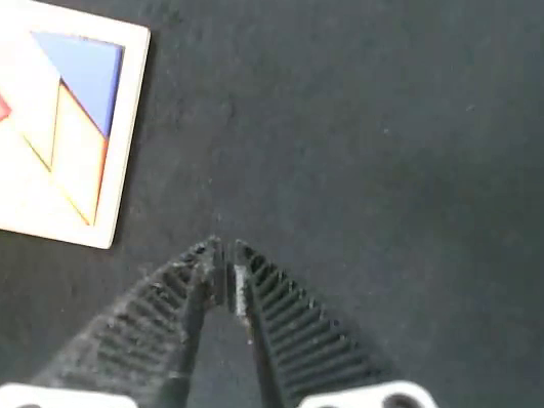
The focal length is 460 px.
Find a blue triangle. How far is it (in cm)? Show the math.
Pixel: (87, 64)
Edge pixels: (67, 87), (122, 48)
Span in pixels = √((122 − 67)² + (87 − 48)²) = 67 px
Physical span ≈ 3.5 cm
Depth = focal length × physical span ÷ span in pixels = 460 × 3.5 ÷ 67 = 24.0 cm
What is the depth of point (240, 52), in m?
0.252
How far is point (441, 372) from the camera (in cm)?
27.7
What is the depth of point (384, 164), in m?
0.261
